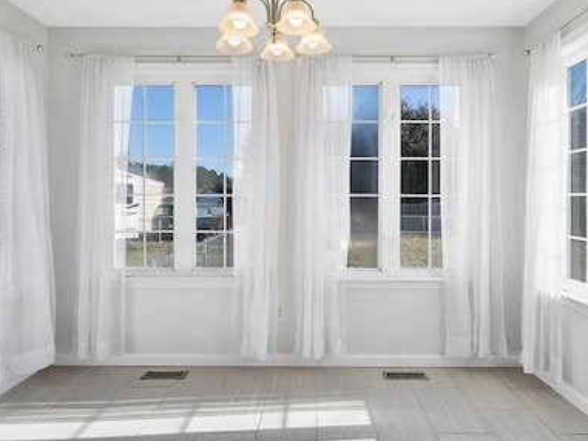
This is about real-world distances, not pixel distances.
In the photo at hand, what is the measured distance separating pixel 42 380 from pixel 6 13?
2700mm

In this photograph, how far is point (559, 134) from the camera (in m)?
3.73

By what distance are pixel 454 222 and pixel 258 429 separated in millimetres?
2217

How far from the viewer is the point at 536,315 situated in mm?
3951

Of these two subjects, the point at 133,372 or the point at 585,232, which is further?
the point at 133,372

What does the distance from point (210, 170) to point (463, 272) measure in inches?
86.8

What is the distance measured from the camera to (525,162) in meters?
4.40

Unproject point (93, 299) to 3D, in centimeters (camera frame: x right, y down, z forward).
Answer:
(-158, 63, 446)

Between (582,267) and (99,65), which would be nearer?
(582,267)

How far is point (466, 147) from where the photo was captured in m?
4.37

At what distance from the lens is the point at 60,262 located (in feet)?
15.2

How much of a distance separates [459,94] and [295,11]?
237cm

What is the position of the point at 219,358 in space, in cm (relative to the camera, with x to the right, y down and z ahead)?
(-60, 112, 456)

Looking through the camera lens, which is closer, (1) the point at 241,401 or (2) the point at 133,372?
(1) the point at 241,401

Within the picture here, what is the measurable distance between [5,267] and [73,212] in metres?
0.85

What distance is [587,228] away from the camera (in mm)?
3601

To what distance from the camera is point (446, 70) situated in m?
4.37

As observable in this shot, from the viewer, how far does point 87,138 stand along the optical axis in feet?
14.7

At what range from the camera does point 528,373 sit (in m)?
4.20

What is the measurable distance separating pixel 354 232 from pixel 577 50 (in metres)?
2.09

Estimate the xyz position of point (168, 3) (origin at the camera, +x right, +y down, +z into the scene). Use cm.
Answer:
(-88, -154, 395)
